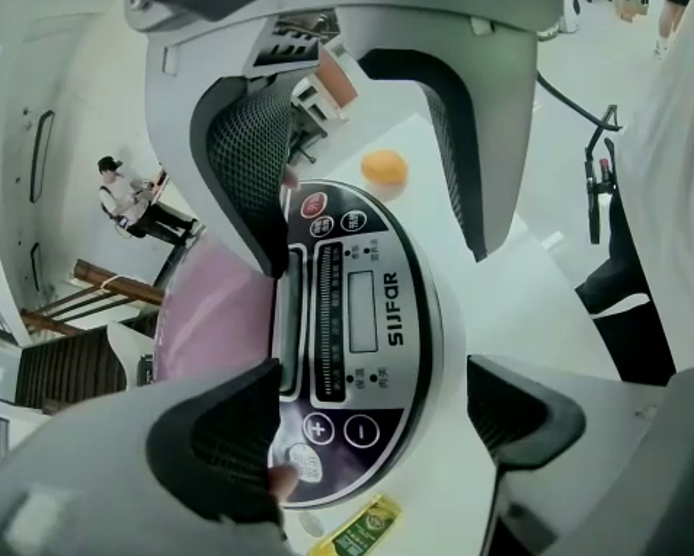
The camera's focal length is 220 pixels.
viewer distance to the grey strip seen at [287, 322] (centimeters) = 12
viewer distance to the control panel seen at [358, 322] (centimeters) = 11
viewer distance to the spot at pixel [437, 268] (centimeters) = 29
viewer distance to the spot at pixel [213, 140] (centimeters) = 7
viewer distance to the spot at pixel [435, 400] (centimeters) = 10
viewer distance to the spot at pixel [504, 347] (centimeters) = 22
